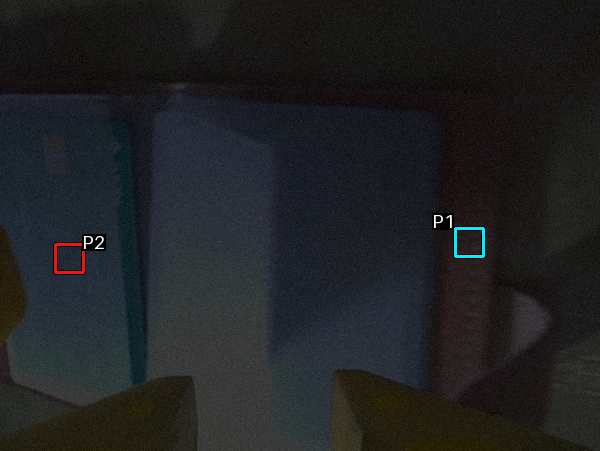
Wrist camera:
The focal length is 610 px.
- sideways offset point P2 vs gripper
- left: 5.4 centimetres
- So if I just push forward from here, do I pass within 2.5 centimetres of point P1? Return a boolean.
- false
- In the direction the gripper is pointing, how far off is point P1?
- 4.4 centimetres
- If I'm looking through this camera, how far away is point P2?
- 17.4 centimetres
